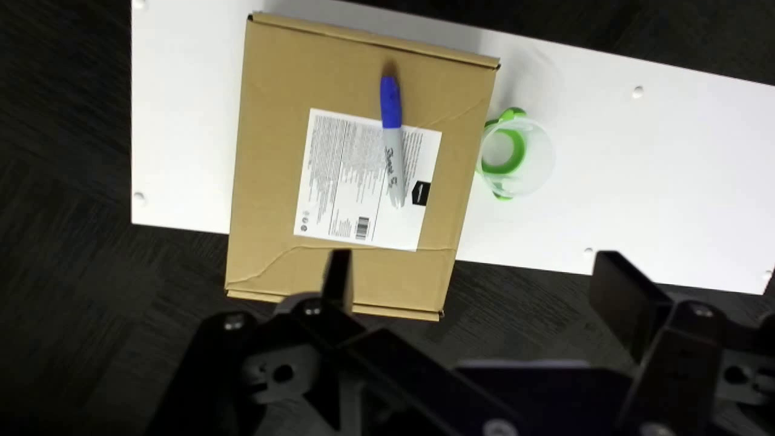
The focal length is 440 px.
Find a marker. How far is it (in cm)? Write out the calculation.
Pixel: (393, 143)
Edge pixels: (387, 64), (398, 206)
Size in pixels = sqrt((398 - 387)^2 + (206 - 64)^2) = 142 px
Real size: about 14.6 cm
Distance = focal length * real size / size in pixels = 440 * 14.6 / 142 = 45.2 cm
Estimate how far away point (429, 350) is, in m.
1.356
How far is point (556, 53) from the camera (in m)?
0.539
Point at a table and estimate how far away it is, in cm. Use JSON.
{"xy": [654, 176], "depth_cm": 60.1}
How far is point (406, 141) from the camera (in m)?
0.469
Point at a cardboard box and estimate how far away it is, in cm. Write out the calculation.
Pixel: (272, 169)
Edge pixels: (236, 153), (471, 182)
Size in pixels = sqrt((471 - 236)^2 + (182 - 153)^2) = 237 px
Real size: about 25.0 cm
Distance = focal length * real size / size in pixels = 440 * 25.0 / 237 = 46.4 cm
